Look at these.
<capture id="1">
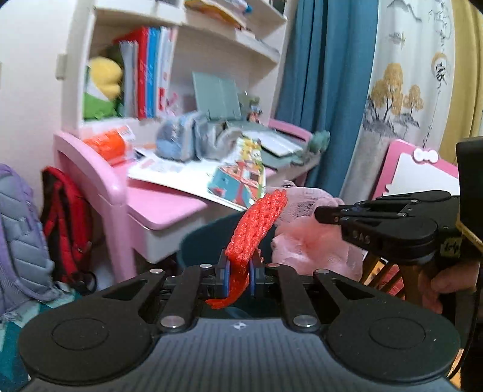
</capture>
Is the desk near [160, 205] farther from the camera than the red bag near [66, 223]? no
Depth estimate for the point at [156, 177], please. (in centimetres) 40.8
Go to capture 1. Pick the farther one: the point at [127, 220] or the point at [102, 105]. point at [102, 105]
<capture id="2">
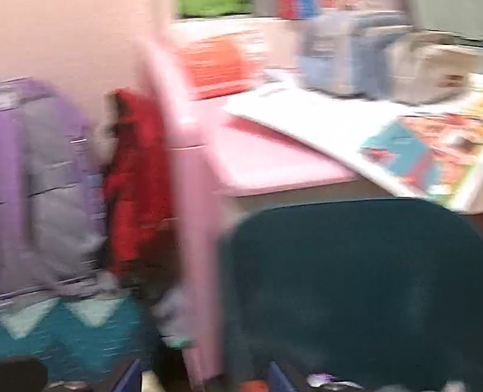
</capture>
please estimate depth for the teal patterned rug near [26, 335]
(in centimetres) 68.4
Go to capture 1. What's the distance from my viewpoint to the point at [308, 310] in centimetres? 6.4
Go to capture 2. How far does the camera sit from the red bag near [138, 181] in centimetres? 70.5
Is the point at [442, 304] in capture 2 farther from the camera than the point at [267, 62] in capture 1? no
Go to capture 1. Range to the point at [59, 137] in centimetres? 46.3
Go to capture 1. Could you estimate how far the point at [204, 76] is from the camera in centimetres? 85.3
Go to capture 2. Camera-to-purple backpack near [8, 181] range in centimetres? 71.6
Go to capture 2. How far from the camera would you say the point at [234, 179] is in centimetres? 40.5
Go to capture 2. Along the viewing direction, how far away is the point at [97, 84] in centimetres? 85.4
